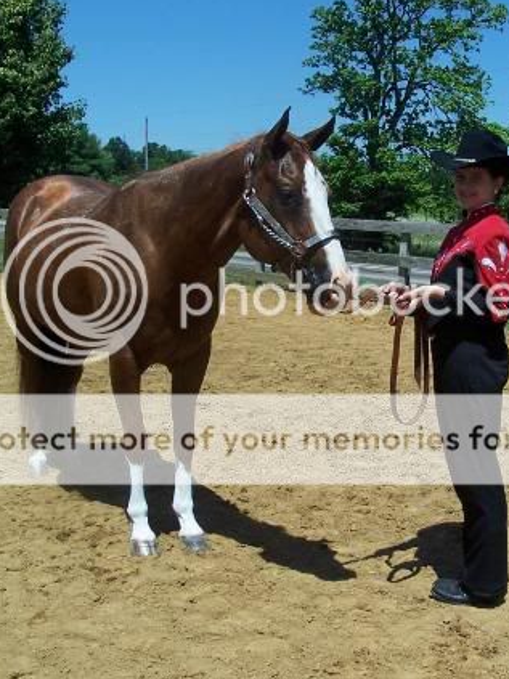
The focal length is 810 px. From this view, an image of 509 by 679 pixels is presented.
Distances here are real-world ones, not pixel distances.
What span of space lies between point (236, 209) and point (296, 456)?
234 cm

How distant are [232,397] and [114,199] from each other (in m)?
2.99

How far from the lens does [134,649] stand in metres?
3.09

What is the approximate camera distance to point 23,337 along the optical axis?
5.49 m

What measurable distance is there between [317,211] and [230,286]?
1091 cm

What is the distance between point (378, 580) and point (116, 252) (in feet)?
6.70

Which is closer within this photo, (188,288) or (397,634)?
(397,634)

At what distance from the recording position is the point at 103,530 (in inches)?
171

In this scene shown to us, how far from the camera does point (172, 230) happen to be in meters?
3.90

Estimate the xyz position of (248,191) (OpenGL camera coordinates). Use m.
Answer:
(-0.03, 0.65, -3.52)

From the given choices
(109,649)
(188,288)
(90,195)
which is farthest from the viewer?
(90,195)

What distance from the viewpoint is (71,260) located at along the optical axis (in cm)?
475

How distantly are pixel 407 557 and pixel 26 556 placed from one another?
6.08ft

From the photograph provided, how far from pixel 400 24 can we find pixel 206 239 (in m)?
36.6

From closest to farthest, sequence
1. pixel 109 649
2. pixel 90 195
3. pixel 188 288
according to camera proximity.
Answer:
pixel 109 649, pixel 188 288, pixel 90 195

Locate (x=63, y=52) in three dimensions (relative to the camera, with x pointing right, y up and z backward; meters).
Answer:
(-5.95, 8.96, -25.18)

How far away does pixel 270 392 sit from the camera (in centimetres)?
714

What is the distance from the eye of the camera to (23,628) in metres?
3.27

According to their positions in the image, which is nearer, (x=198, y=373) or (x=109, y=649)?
(x=109, y=649)

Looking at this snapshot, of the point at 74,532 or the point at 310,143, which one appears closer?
the point at 310,143

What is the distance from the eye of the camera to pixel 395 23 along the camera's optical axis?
36761mm

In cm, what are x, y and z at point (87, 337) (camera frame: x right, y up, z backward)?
(-97, 1, -473)

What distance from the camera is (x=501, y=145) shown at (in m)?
3.23
